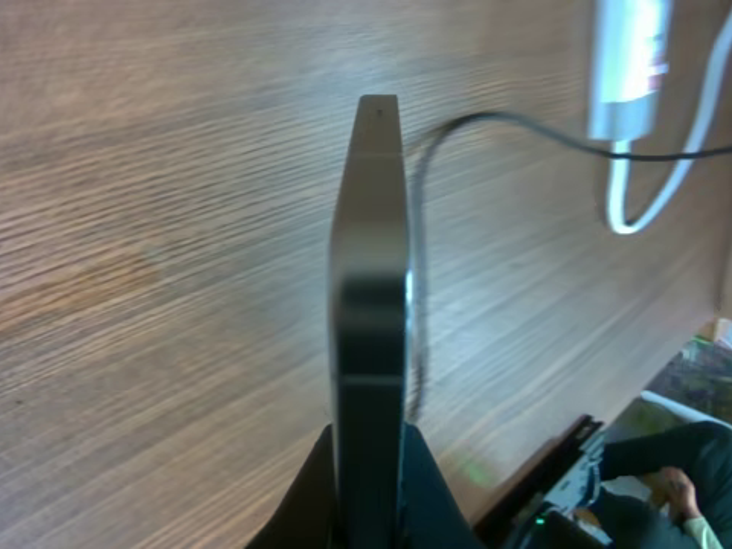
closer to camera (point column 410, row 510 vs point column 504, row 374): point column 410, row 510
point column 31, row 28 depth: 16.3 cm
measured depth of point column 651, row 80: 37.7 cm
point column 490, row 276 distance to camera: 36.0 cm
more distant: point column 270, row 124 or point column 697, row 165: point column 697, row 165
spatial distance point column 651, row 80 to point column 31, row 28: 40.1 cm
